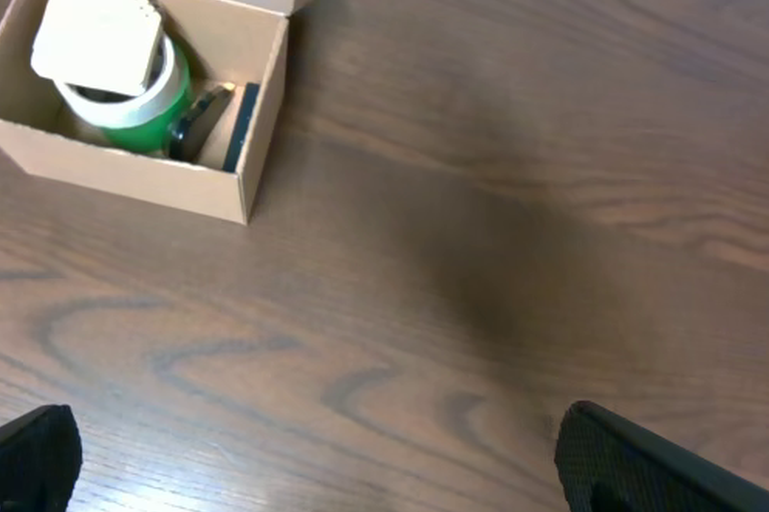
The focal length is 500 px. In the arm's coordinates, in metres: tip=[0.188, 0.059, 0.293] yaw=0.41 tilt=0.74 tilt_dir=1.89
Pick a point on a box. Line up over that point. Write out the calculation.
Box: pixel (225, 14)
Where the gripper would land: (282, 423)
Error right in the picture ≈ -0.053 m
Error up in the picture ≈ 0.294 m
Picture right, in the arm's axes = (cos(yaw), sin(yaw)) = (cos(0.41), sin(0.41)) = (0.917, 0.399)
Picture up, in the arm's axes = (-sin(yaw), cos(yaw)) = (-0.399, 0.917)
Move = error right × picture right + error up × picture up = -0.053 × (0.917, 0.399) + 0.294 × (-0.399, 0.917) = (-0.166, 0.248) m
New position = tip + move = (0.188, 0.059) + (-0.166, 0.248) = (0.022, 0.307) m
Distance to move = √((-0.166)² + 0.248²) = 0.298 m
Lined up already (within 0.02 m)? 0.298 ≥ 0.02, so no
